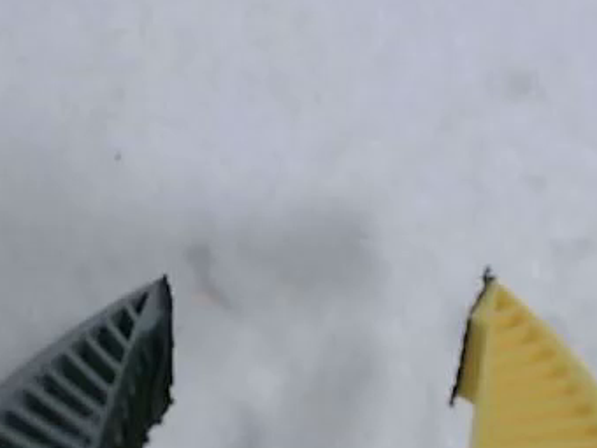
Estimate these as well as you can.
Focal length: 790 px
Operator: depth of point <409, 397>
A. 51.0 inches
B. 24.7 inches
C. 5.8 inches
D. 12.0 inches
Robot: C
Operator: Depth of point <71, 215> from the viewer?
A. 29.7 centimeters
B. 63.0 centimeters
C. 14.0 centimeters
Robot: C
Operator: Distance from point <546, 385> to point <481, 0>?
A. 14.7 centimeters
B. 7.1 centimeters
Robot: B
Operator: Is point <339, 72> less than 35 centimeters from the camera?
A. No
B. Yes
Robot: B
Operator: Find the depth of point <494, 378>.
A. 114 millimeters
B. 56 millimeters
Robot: A
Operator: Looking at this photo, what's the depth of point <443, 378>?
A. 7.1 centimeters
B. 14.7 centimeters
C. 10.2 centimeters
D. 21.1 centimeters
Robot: B
